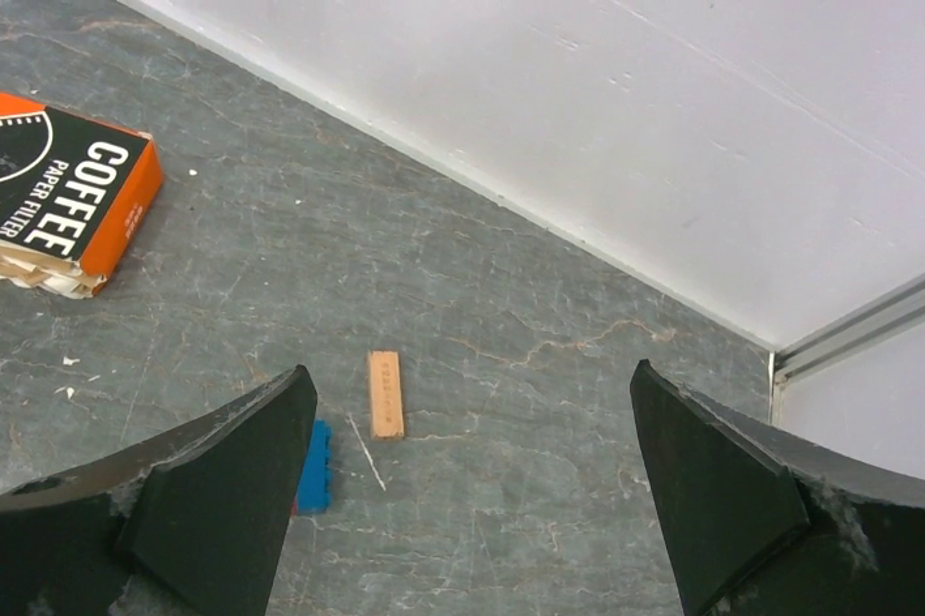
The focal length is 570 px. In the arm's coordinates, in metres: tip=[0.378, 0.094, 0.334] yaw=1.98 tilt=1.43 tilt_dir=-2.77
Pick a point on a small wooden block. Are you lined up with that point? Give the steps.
Small wooden block: at (386, 398)
Going straight down, the gripper lands at: (338, 551)
Error right in the image ≈ 0.023 m
Error up in the image ≈ 0.118 m
Image right, in the arm's axes = (cos(yaw), sin(yaw)) = (cos(1.98), sin(1.98)) = (-0.398, 0.917)
Image up, in the arm's axes = (-sin(yaw), cos(yaw)) = (-0.917, -0.398)
Move = error right · image right + error up · image up = 0.023 · (-0.398, 0.917) + 0.118 · (-0.917, -0.398) = (-0.117, -0.026) m
Target = tip + move = (0.378, 0.094) + (-0.117, -0.026) = (0.261, 0.068) m
Distance to move = √((-0.117)² + (-0.026)²) = 0.120 m
Lined up (within 0.02 m)? 0.120 ≥ 0.02, so no
